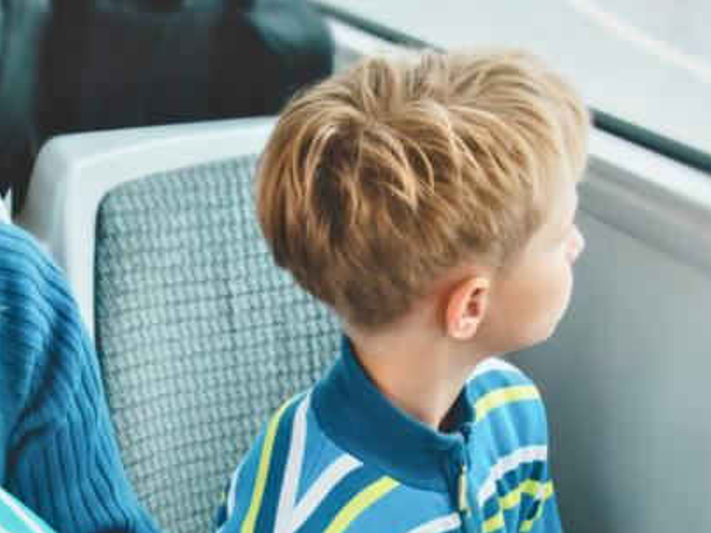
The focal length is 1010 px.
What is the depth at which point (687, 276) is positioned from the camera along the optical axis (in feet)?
4.19

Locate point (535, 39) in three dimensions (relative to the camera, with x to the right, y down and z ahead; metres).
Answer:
(0.36, -0.46, 2.19)

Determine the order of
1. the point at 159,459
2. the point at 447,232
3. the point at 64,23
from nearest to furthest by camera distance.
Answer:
the point at 447,232 < the point at 159,459 < the point at 64,23

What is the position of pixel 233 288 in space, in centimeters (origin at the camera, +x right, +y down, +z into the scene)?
(-16, 3, 131)

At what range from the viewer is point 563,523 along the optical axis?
151cm

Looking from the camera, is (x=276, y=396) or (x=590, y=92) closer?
(x=276, y=396)

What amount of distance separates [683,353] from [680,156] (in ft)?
0.90

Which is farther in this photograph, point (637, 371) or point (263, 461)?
point (637, 371)

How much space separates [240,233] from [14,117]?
1.28 feet

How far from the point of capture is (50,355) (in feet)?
3.30

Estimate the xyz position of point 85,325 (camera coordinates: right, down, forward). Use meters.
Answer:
(-0.32, 0.07, 1.14)

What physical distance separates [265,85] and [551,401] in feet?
2.10

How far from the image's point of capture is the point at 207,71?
1560 millimetres

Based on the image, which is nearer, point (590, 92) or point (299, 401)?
point (299, 401)

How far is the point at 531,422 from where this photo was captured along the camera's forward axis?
3.80 ft

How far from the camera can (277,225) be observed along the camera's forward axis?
3.42 feet

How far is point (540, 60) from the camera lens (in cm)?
109

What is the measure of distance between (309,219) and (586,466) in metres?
0.67

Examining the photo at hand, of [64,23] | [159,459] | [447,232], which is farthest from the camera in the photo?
[64,23]

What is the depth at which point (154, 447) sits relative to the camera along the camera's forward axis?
1.24 meters

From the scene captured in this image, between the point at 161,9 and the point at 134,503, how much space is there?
2.86 ft

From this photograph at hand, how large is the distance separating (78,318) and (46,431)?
0.13 meters

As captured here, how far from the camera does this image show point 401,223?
956mm
